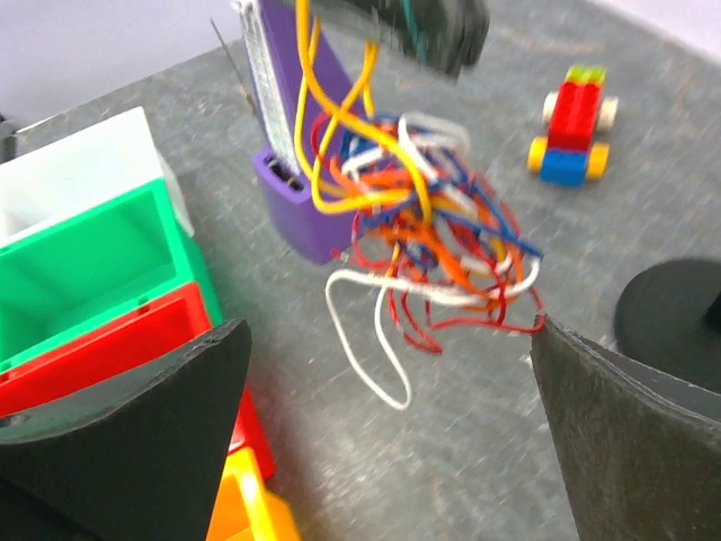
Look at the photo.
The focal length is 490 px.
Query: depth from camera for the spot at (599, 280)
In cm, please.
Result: 34.8
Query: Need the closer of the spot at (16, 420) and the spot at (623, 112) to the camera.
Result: spot at (16, 420)
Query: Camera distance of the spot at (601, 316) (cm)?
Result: 33.1
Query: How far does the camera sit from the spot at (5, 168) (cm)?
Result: 45.4
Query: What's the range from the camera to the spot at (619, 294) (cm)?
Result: 33.8
